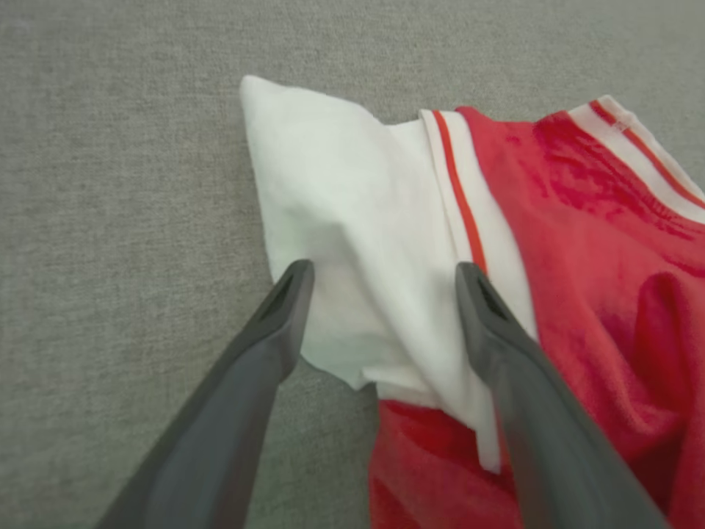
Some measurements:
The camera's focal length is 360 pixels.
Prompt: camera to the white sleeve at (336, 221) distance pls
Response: 9.7 cm

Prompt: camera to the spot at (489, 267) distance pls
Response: 12.6 cm

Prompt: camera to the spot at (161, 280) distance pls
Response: 11.0 cm

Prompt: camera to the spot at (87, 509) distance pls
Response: 9.1 cm

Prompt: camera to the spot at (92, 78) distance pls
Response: 12.5 cm

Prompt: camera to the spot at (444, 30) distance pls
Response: 17.3 cm

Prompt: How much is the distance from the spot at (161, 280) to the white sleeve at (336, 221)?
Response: 5.7 cm

